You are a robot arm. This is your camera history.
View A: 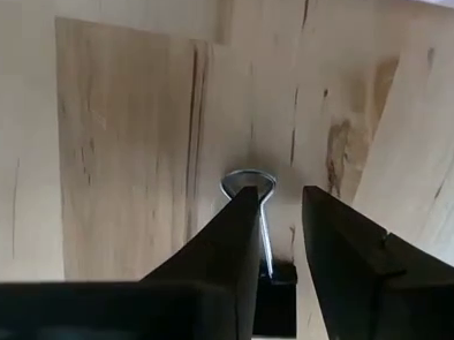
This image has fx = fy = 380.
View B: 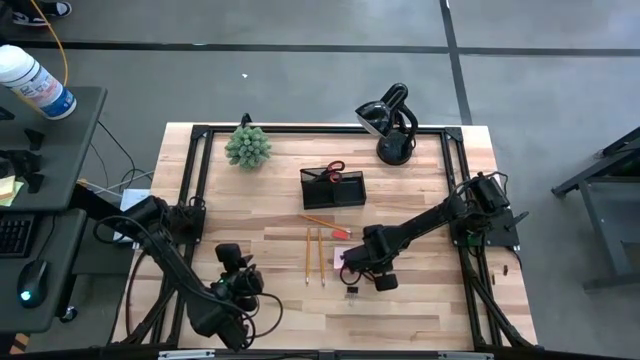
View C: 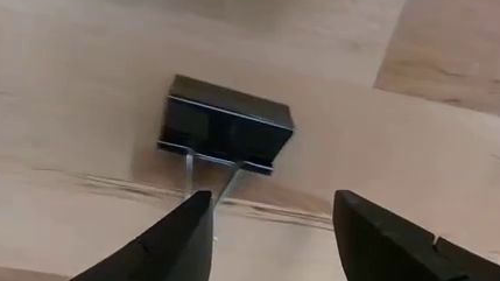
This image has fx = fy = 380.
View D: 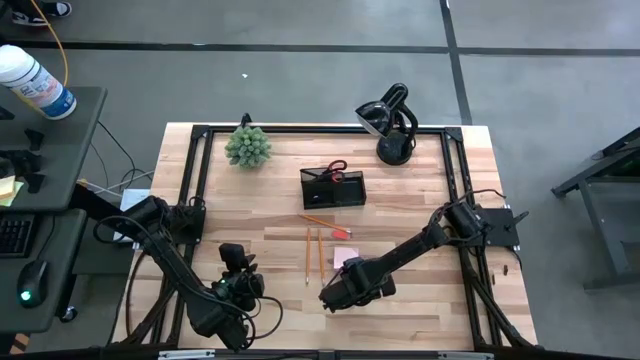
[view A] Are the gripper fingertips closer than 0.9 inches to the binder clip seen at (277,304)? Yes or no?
No
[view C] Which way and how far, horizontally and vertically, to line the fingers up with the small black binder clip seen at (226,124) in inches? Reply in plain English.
Along its own axes, the gripper should go toward the small black binder clip seen at (226,124) by 0.6 inches left and 0.9 inches up.
